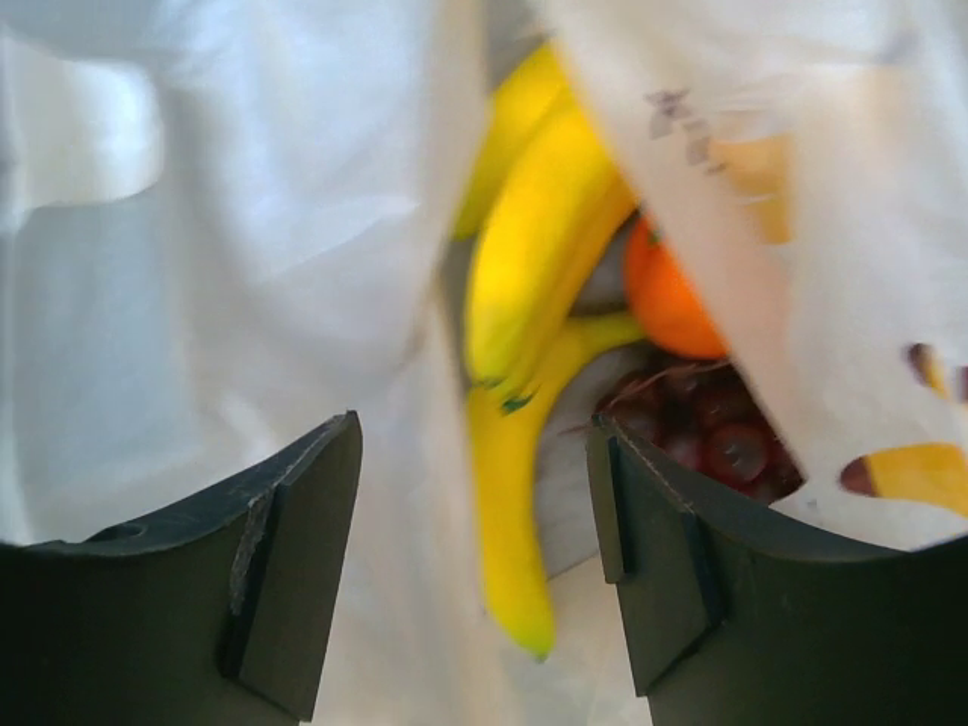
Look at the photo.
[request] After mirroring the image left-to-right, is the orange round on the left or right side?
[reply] left
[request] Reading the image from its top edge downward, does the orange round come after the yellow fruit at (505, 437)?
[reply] no
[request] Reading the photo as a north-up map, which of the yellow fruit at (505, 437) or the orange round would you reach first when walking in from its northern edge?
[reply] the orange round
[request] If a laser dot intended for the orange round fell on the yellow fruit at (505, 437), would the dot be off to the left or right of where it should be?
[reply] left
